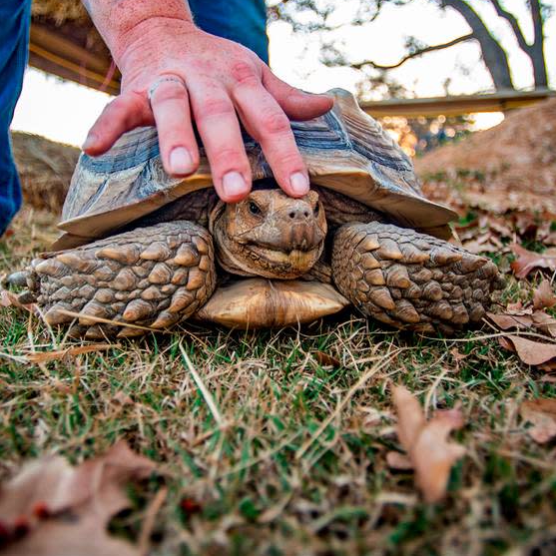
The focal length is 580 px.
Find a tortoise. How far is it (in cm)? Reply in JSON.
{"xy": [257, 243], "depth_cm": 55.0}
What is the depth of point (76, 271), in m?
0.537
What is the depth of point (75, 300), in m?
0.541
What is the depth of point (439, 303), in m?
0.533
